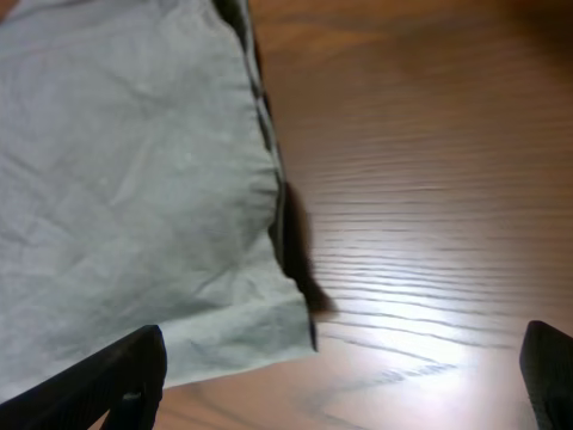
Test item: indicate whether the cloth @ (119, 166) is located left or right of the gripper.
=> Left
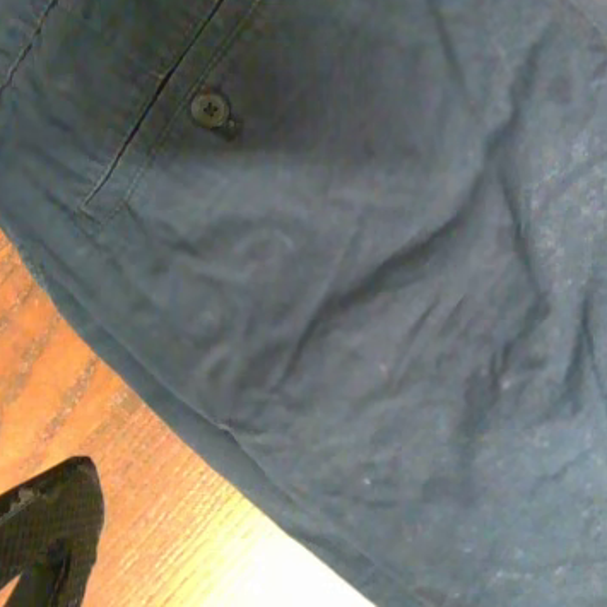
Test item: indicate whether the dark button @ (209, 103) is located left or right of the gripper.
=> Left
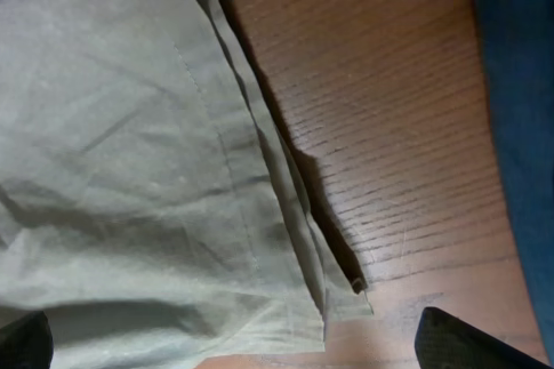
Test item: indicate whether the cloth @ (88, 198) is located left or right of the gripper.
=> Left
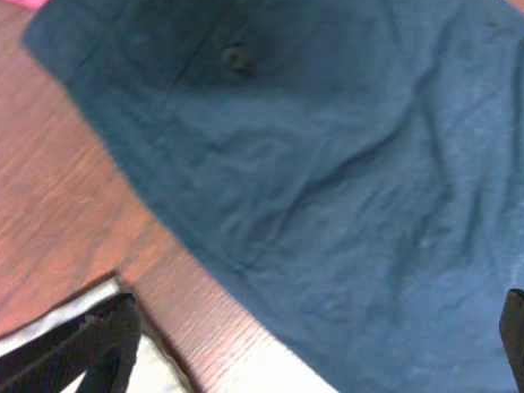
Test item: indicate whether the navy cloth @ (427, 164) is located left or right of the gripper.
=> Right
